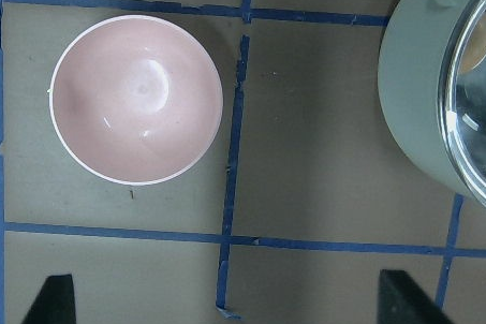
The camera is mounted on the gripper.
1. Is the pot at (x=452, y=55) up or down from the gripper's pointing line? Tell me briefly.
It's up.
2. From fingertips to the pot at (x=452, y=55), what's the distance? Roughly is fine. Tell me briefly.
0.28 m in a straight line.
